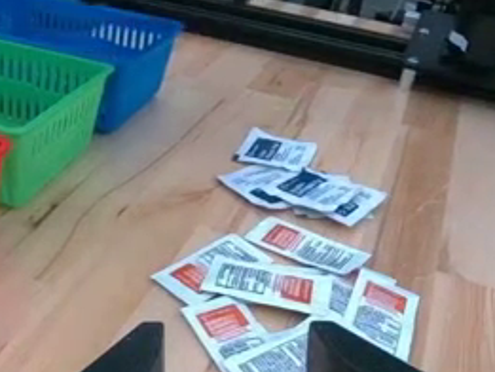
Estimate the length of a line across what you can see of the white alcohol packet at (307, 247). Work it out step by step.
True span: about 6.1 cm
Edges: (256, 228), (359, 267)
Apparent span = sqrt((359 - 256)^2 + (267 - 228)^2) = 110 px
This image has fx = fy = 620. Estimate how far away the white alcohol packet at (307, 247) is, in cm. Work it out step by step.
Distance from the camera = focal length * true span / apparent span = 620 * 6.1 / 110 = 34.4 cm
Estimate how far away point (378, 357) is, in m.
0.089
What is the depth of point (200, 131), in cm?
44.9
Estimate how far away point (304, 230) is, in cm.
35.7
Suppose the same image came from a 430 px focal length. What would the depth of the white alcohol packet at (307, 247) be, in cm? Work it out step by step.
Distance from the camera = focal length * true span / apparent span = 430 * 6.1 / 110 = 23.8 cm
